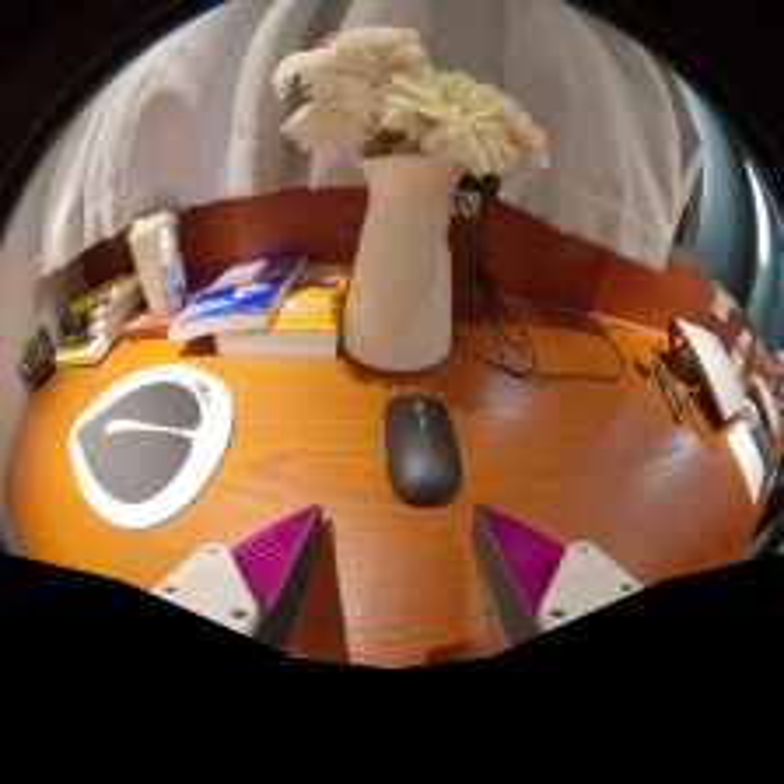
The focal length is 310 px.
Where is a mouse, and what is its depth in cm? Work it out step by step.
Pixel: (421, 446)
Edge pixels: (386, 449), (456, 449)
Size in the image = 456 - 386 = 70 px
Actual size ~ 5.3 cm
Depth = focal length * actual size / size in the image = 310 * 5.3 / 70 = 23.5 cm
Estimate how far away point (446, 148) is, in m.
0.138
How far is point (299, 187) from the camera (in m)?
0.379
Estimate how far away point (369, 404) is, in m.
0.292
